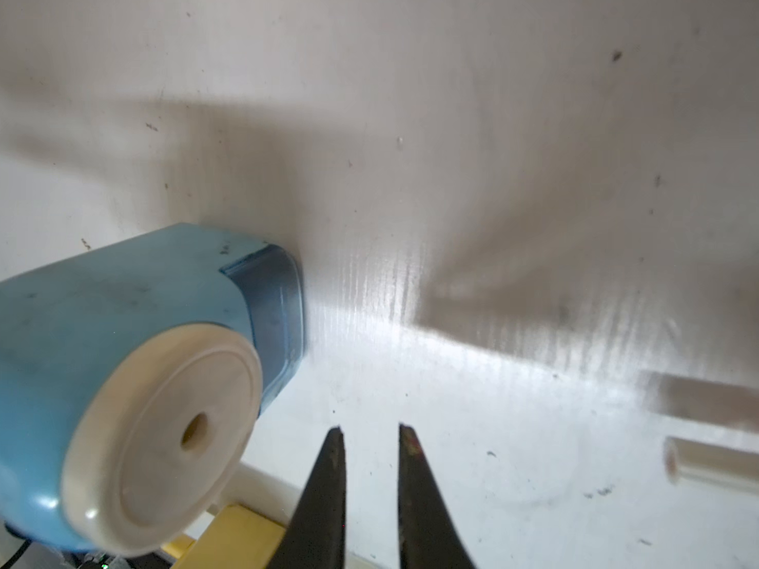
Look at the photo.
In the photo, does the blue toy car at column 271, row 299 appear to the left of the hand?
yes
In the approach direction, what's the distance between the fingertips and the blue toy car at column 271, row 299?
~1.3 inches
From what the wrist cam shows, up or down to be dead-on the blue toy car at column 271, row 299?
up
